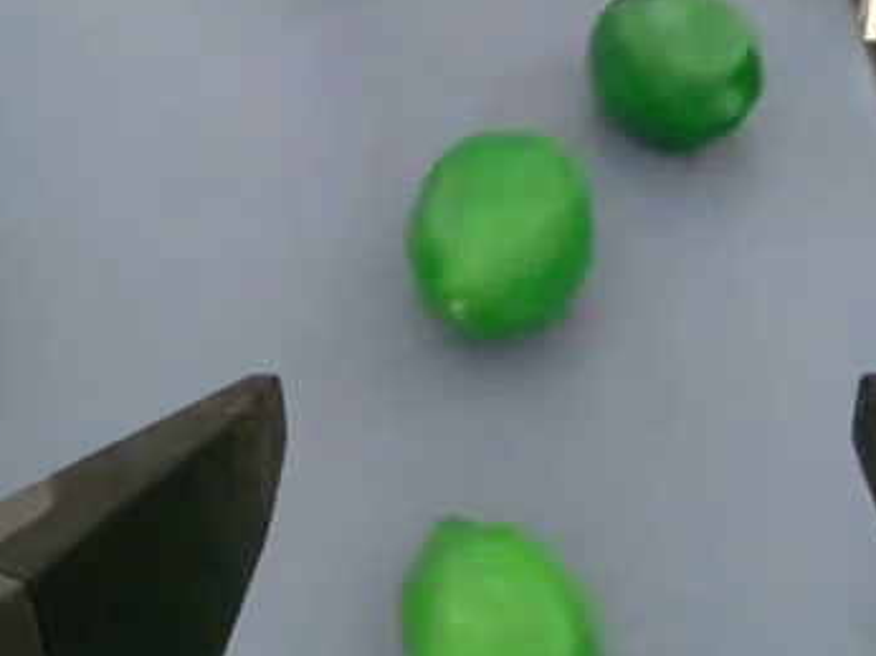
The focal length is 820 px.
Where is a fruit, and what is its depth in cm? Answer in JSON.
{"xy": [502, 649], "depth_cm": 20.3}
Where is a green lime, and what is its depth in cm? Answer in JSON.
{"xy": [677, 74], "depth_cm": 34.8}
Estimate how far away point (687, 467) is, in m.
0.280
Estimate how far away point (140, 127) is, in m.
0.382
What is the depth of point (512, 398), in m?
0.296
